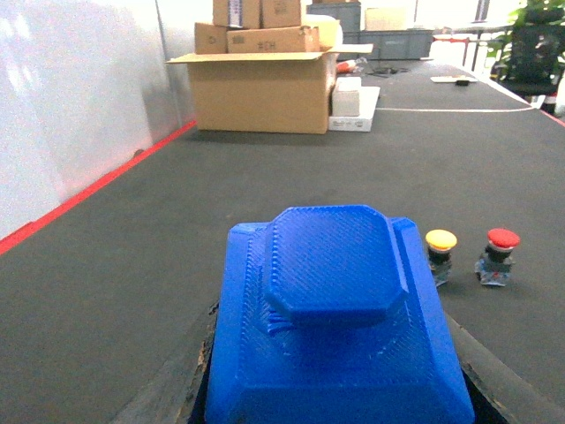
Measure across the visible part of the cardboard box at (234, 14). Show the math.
Physical size ≈ 14.3 cm
Edges: (213, 14), (259, 14)
Size in pixels = 259 − 213 = 46 px
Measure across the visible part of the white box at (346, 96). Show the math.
Physical size ≈ 8.8 cm
Edges: (332, 96), (359, 96)
Size in pixels = 359 − 332 = 27 px
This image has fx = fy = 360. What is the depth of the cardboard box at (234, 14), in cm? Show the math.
Depth = focal length × physical size / size in pixels = 360 × 14.3 / 46 = 111.9 cm
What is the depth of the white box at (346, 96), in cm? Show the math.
Depth = focal length × physical size / size in pixels = 360 × 8.8 / 27 = 117.3 cm
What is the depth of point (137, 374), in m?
0.418
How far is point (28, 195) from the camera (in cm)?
75.1
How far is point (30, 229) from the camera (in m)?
0.737
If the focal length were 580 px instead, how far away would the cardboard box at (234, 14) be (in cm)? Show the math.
Depth = focal length × physical size / size in pixels = 580 × 14.3 / 46 = 180.3 cm
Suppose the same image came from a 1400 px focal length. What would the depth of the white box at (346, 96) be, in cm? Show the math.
Depth = focal length × physical size / size in pixels = 1400 × 8.8 / 27 = 456.3 cm
